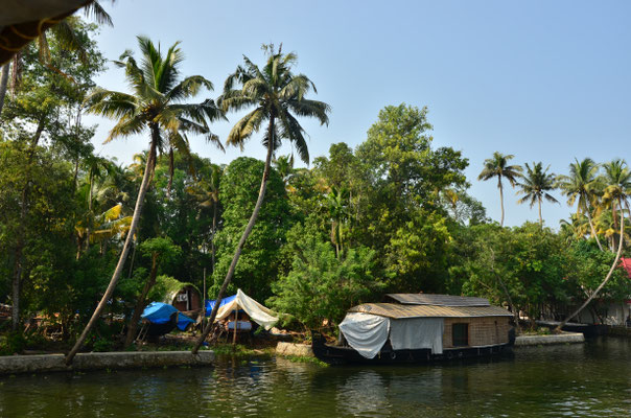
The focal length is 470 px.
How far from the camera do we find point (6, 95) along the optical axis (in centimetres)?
2020

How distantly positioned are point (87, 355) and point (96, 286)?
3.31 meters

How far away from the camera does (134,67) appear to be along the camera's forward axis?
18.9 meters

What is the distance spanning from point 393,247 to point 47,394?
19545 millimetres

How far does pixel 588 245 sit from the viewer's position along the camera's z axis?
45906mm

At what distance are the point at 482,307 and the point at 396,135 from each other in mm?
13878

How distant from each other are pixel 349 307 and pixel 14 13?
77.8 ft

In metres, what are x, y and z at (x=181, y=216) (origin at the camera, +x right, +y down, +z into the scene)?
(-12.72, 0.74, 44.47)

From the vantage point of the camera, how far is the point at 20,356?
17.7 meters

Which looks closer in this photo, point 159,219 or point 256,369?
point 256,369

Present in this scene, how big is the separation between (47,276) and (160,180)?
985 inches

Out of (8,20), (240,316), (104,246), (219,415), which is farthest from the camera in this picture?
(104,246)

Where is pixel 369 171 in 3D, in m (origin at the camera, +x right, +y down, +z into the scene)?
(3.76, -2.59, 32.81)

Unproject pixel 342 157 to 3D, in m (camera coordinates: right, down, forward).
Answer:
(1.84, -3.57, 32.41)

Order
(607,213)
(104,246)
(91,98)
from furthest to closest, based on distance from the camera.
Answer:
1. (607,213)
2. (104,246)
3. (91,98)

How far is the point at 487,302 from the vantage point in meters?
29.0

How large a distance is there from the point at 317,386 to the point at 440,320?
31.5 ft

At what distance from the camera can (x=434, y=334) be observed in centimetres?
2416

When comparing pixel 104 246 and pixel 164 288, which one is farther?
pixel 104 246

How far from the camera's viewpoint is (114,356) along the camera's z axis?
1969cm

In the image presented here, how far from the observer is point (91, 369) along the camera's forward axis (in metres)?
19.2

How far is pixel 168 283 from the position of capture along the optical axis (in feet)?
113

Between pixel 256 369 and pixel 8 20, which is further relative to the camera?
pixel 256 369
